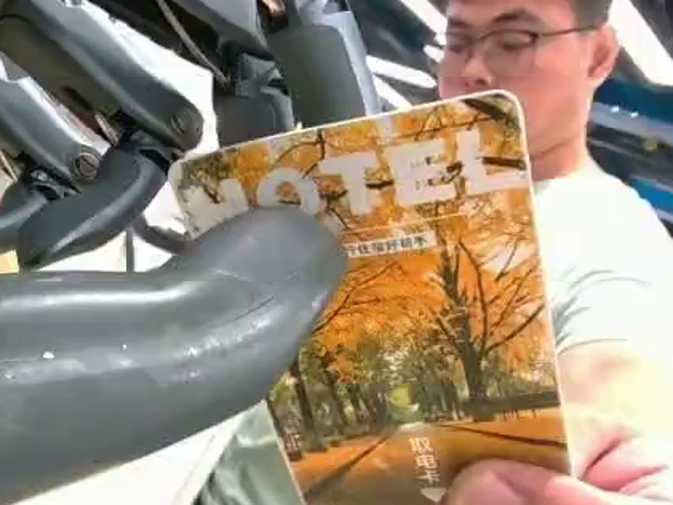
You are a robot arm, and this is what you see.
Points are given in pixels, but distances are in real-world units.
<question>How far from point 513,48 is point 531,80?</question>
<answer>3.4 cm</answer>
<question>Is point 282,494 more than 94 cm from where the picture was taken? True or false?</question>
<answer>false</answer>
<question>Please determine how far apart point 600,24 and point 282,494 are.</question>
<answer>55.2 cm</answer>
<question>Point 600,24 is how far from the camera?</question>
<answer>64.8 cm</answer>
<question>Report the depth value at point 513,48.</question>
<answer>64.6 cm</answer>
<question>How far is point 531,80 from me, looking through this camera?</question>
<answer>65.6 cm</answer>
